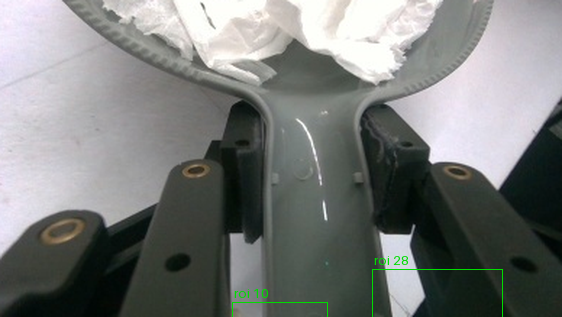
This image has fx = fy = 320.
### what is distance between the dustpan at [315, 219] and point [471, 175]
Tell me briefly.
Somewhere around 4.1 centimetres.

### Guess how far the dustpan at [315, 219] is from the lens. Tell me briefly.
The dustpan at [315, 219] sits about 8.7 centimetres away.

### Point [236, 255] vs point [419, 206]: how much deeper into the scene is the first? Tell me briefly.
Something like 5.6 centimetres.

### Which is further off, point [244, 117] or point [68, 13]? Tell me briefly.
Looks like point [68, 13].

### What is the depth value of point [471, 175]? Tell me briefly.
I'd say 7.5 centimetres.

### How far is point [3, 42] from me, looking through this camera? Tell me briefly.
It's about 15.2 centimetres away.

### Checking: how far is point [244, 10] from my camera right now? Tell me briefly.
It's 10.9 centimetres away.

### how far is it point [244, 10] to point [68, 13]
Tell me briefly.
Close to 11.7 centimetres.

